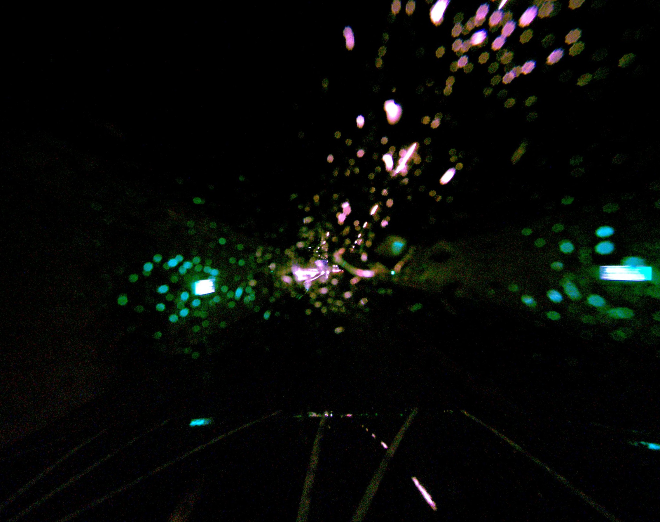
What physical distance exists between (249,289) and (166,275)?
5.12 m

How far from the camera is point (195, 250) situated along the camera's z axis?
5.84 m

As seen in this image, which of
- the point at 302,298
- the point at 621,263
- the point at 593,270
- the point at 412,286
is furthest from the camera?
the point at 412,286

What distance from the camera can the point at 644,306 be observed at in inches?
217

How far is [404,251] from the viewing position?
25513mm

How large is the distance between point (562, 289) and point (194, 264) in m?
9.65

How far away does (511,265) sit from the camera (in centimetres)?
970

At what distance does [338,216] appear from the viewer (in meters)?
16.4

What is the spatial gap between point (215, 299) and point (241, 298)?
7.15 ft

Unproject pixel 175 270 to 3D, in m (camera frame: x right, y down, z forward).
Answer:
(-3.00, 0.19, 5.07)

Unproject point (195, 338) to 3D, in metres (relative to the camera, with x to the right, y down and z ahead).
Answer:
(-2.96, 1.69, 5.67)

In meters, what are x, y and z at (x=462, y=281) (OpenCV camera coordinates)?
(6.61, 1.06, 13.44)

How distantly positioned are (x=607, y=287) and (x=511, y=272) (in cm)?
339

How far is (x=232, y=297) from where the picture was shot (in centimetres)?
804

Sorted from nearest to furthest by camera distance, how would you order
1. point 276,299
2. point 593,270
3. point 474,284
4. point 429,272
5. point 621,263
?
point 621,263, point 593,270, point 474,284, point 276,299, point 429,272

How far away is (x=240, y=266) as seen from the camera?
8.95 meters

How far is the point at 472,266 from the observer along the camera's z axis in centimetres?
1248

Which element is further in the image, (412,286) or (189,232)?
(412,286)

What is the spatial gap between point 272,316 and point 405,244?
18085 mm

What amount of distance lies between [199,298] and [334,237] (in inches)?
794

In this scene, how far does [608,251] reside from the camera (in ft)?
20.7

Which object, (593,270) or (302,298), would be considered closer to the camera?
(593,270)

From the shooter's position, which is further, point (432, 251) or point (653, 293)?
point (432, 251)
